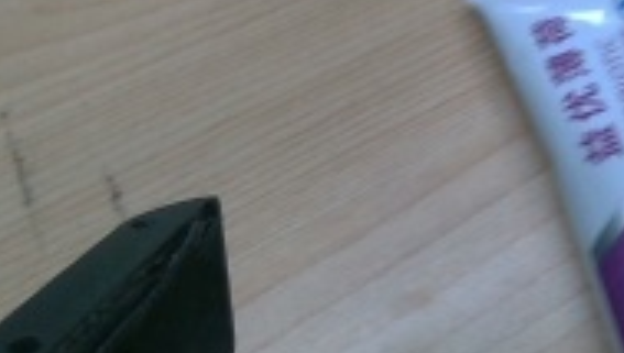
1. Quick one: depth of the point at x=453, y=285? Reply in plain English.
The depth at the point at x=453, y=285 is 6.3 in.
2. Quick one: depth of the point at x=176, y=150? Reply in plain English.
The depth at the point at x=176, y=150 is 7.5 in.
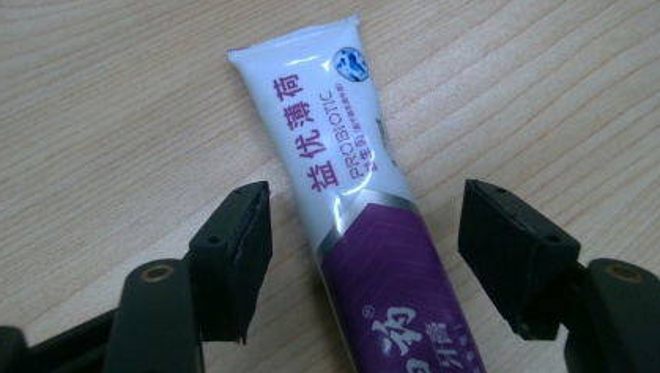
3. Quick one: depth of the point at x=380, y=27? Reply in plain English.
The depth at the point at x=380, y=27 is 4.9 in.
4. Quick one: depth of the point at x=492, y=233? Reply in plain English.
The depth at the point at x=492, y=233 is 3.2 in.
